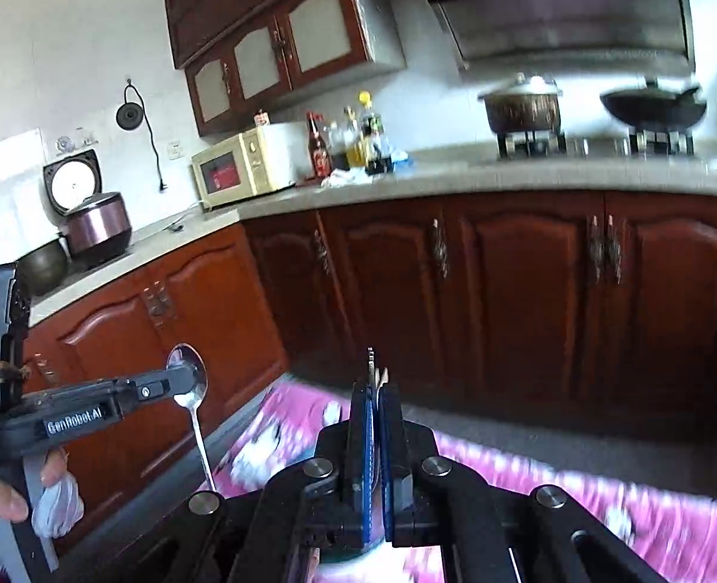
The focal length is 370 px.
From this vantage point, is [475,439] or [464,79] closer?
[475,439]

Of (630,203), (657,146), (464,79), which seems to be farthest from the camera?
(464,79)

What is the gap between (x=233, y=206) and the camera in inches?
58.21

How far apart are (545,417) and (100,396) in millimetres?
1123

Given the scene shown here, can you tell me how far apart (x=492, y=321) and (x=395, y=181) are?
0.449 meters

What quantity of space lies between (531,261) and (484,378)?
40.4 cm

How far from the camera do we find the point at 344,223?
42.14 inches

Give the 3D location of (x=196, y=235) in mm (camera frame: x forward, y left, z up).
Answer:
(1166, 559, 194)

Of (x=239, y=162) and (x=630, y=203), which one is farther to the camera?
(x=239, y=162)

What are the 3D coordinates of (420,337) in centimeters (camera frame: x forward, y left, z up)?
(110.1, -19.0, -13.9)

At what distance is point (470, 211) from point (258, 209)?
75.0cm

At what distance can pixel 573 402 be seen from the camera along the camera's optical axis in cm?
88.4

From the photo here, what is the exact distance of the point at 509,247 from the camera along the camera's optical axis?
0.822m

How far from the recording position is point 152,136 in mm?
1464

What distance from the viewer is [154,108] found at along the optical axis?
1.442 m

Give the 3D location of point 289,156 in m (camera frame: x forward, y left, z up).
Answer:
(1.486, 0.297, 0.583)

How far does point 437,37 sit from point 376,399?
4.844 ft

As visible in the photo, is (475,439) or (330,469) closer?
(330,469)

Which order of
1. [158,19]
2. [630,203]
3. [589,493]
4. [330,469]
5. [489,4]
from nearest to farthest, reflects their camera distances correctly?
[330,469] → [589,493] → [630,203] → [489,4] → [158,19]

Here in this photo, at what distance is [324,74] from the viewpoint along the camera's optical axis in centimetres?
117.0

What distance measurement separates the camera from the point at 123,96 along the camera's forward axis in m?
1.292

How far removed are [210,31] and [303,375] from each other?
1659 millimetres

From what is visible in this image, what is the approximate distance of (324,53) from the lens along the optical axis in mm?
1128
